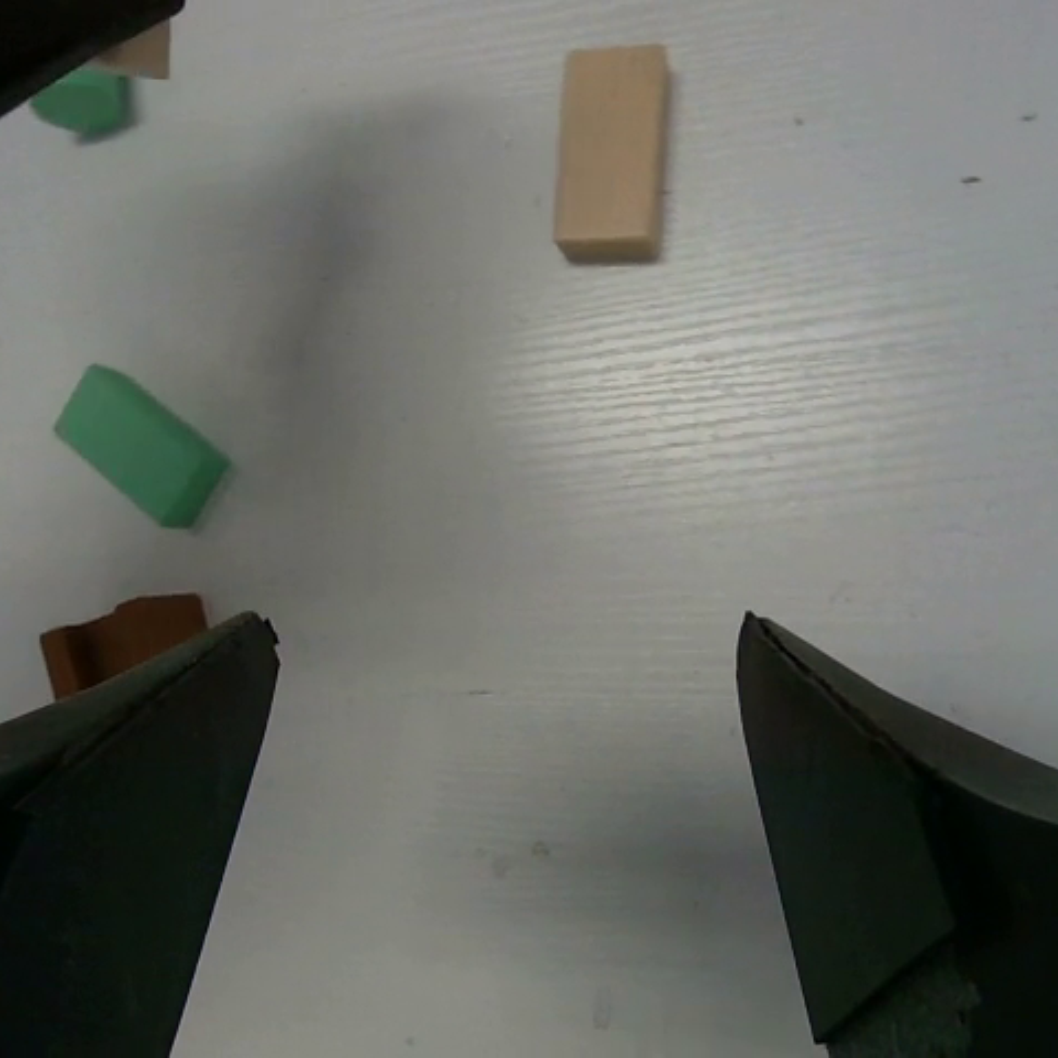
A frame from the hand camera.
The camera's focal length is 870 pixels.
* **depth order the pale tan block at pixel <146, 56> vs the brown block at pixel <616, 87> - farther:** The brown block.
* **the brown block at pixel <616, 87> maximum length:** 61 millimeters.
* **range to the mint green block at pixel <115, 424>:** 300 millimeters.
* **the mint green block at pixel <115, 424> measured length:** 62 millimeters.
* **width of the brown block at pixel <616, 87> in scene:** 31 millimeters.
